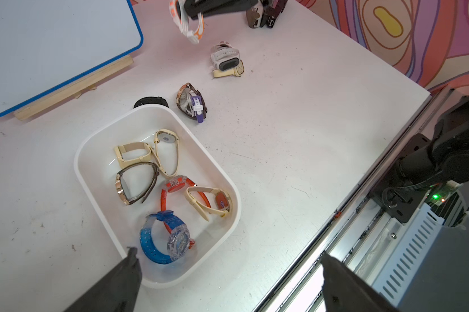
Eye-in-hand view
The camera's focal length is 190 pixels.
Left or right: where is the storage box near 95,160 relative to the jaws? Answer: left
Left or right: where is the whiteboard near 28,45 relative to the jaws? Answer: left
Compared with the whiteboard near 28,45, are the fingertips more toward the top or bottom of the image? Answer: bottom
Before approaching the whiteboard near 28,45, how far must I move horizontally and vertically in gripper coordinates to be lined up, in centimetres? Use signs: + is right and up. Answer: -31.0, 10.3
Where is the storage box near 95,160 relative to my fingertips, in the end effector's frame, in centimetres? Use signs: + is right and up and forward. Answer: -21.2, -5.1, 21.1
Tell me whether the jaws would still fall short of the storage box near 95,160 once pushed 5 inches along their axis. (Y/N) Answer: Y
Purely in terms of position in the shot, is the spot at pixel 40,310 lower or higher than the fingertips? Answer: lower
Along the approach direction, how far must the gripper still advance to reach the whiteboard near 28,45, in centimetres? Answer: 27.7
